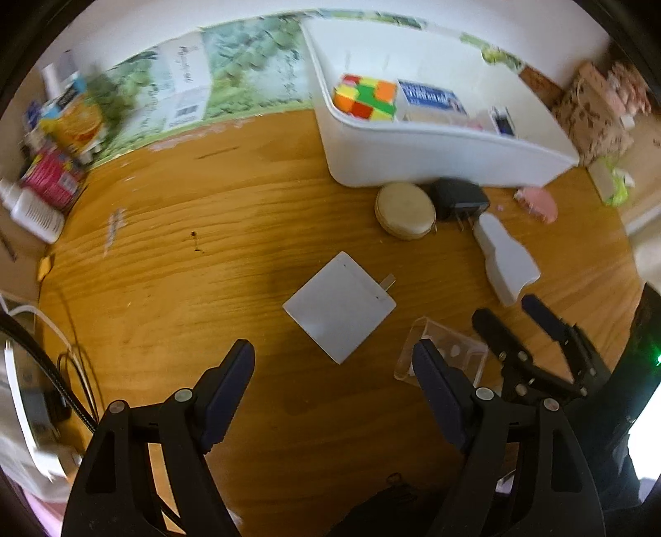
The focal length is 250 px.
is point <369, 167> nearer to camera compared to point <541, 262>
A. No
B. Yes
B. Yes
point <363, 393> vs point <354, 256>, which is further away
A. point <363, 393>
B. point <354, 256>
B. point <354, 256>
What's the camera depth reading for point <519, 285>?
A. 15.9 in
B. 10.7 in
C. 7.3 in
C. 7.3 in
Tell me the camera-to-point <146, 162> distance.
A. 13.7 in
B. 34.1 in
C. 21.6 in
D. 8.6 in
D. 8.6 in
